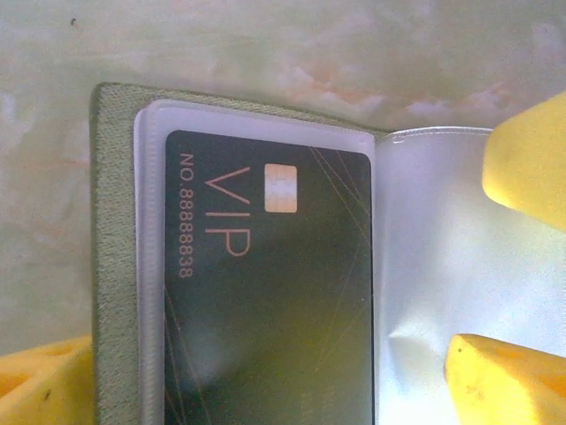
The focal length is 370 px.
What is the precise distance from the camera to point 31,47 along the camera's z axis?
0.097 meters

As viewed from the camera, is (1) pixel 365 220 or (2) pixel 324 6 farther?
(2) pixel 324 6

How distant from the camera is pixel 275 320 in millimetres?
83

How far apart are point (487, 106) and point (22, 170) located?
0.146 m

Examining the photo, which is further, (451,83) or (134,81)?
(451,83)

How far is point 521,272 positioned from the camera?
11.6 centimetres

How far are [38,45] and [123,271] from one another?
0.071 metres

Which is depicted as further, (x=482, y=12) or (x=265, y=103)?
(x=482, y=12)

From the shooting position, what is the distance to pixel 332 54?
11.7cm

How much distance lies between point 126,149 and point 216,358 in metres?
0.047

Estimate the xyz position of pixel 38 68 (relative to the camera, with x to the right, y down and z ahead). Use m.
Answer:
(-0.065, -0.039, 0.097)

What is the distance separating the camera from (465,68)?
128 millimetres

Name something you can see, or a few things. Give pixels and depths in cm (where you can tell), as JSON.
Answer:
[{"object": "card holder", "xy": [114, 271], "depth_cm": 7.1}, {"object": "dark VIP card", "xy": [269, 299], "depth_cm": 8.2}, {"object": "clear plastic sleeve", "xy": [152, 271]}]

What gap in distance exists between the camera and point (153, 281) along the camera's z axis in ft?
0.239

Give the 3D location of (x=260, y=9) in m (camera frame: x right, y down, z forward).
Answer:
(-0.007, -0.062, 0.112)

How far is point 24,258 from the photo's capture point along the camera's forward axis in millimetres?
93

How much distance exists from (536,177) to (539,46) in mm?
102

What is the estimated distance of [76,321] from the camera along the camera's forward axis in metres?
0.095
